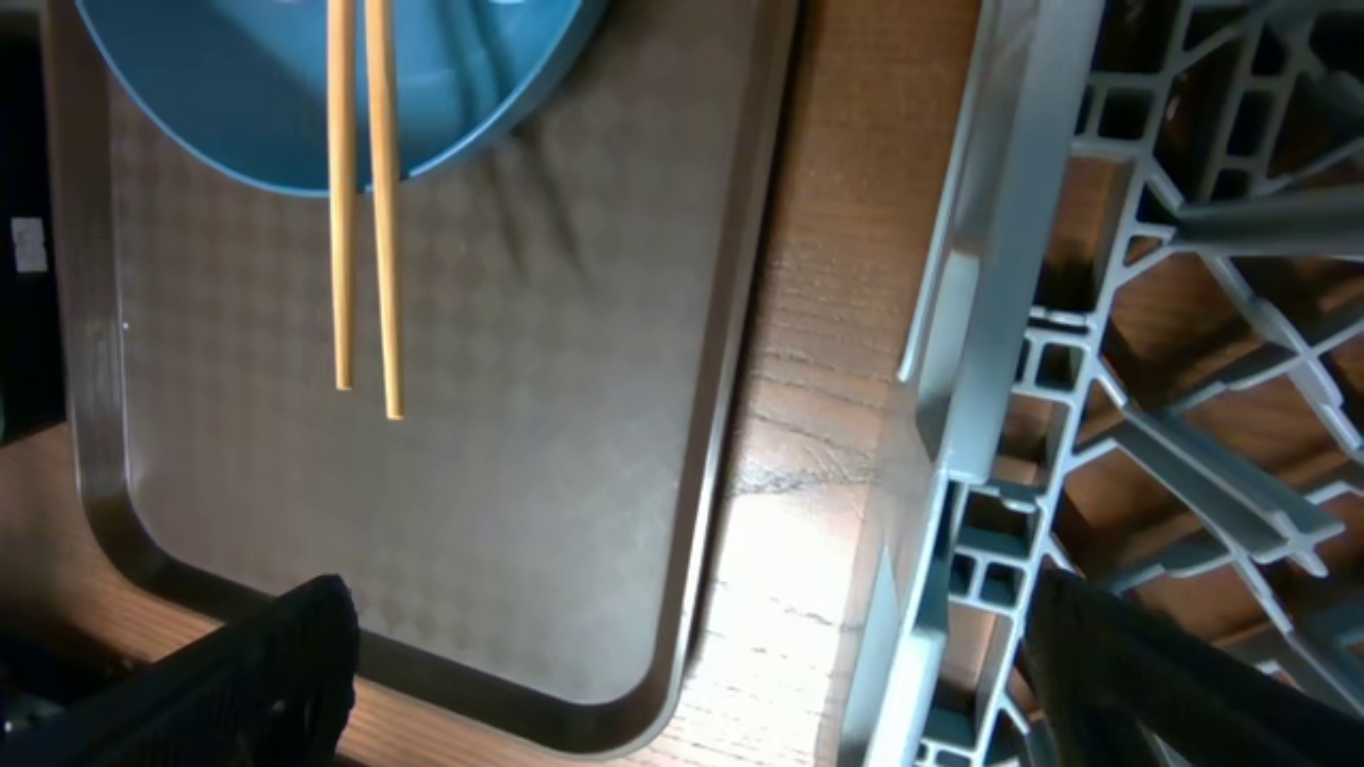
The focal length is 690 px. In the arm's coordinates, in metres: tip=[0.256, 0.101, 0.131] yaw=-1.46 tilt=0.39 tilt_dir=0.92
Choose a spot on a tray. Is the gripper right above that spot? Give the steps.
Tray: at (429, 535)
Going straight down, the gripper lands at: (799, 417)
Offset right in the image: about -0.148 m
Offset up in the image: about -0.060 m
Image right, in the arm's axes = (cos(yaw), sin(yaw)) = (cos(-1.46), sin(-1.46)) = (0.111, -0.994)
Image up, in the arm's axes = (-sin(yaw), cos(yaw)) = (0.994, 0.111)
Move = offset right * image right + offset up * image up = -0.148 * (0.111, -0.994) + (-0.060) * (0.994, 0.111) = (-0.076, 0.140) m
Goal = tip + move = (0.256, 0.101) + (-0.076, 0.140) = (0.180, 0.241) m
Length of the move = sqrt((-0.076)^2 + 0.140^2) = 0.159 m
Lined up (within 0.02 m)? 0.159 >= 0.02, so no
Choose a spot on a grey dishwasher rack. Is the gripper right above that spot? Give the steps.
Grey dishwasher rack: at (1109, 429)
Going straight down, the gripper lands at: (799, 417)
Offset right in the image: about 0.087 m
Offset up in the image: about 0.006 m
Image right, in the arm's axes = (cos(yaw), sin(yaw)) = (cos(-1.46), sin(-1.46)) = (0.111, -0.994)
Image up, in the arm's axes = (-sin(yaw), cos(yaw)) = (0.994, 0.111)
Move = offset right * image right + offset up * image up = 0.087 * (0.111, -0.994) + 0.006 * (0.994, 0.111) = (0.016, -0.086) m
Goal = tip + move = (0.256, 0.101) + (0.016, -0.086) = (0.272, 0.015) m
Length of the move = sqrt(0.016^2 + (-0.086)^2) = 0.087 m
Lined up (within 0.02 m)? 0.087 >= 0.02, so no
